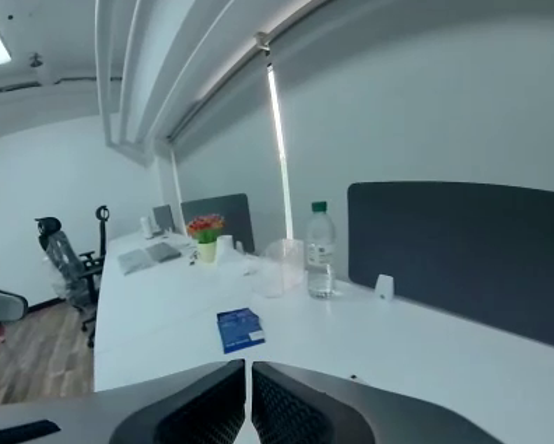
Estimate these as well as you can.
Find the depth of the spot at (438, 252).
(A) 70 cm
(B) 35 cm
B
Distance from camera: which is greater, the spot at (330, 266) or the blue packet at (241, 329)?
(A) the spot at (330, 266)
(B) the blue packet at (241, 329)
A
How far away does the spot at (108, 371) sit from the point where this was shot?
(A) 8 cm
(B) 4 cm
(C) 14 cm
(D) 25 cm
D
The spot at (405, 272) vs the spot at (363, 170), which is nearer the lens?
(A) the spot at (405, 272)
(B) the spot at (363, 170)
A
